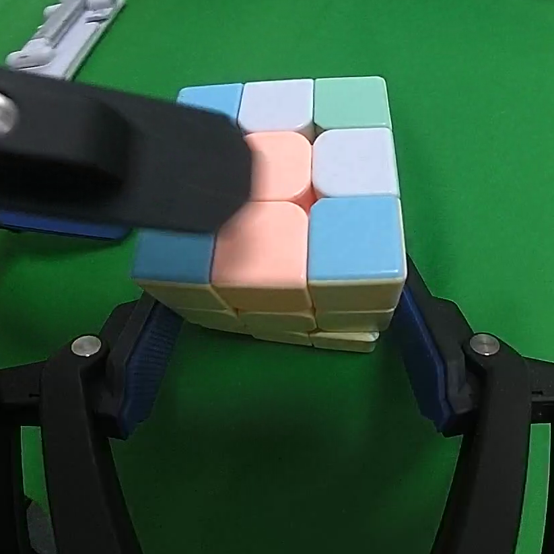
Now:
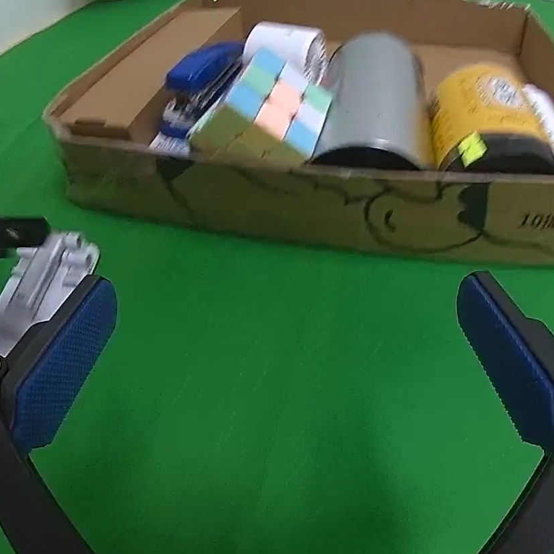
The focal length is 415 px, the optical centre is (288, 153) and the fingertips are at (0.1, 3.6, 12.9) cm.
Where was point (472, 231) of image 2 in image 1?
out of view
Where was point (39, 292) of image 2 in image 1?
[60, 26]
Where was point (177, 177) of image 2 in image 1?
out of view
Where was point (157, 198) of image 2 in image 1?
out of view
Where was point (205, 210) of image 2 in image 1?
out of view
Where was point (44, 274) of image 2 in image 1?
[68, 11]
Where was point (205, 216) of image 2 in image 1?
out of view
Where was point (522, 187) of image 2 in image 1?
out of view
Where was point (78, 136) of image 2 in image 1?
out of view
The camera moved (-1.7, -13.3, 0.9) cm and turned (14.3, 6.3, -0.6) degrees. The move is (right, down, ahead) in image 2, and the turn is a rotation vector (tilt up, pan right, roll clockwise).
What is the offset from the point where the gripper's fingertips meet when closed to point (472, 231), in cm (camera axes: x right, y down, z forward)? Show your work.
In image 1: out of view, so can't triangulate
Depth by eye ~ 25.9 cm
Right of the camera ~ 12.5 cm
Down from the camera ~ 5.3 cm
Offset = (right, down, depth) - fingertips = (12.5, 5.3, 25.9) - (0.1, 3.6, 12.9) = (12.4, 1.7, 13.0) cm
Between the fingers? no
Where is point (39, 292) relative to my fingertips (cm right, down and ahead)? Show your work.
In image 1: (60, 26)
Lens distortion: too large to triangulate
Depth by eye ~ 25.1 cm
Right of the camera ~ -18.2 cm
Down from the camera ~ 10.2 cm
Offset = (right, down, depth) - fingertips = (-18.2, 10.2, 25.1) - (0.1, 3.6, 12.9) = (-18.3, 6.6, 12.2) cm
Between the fingers? no
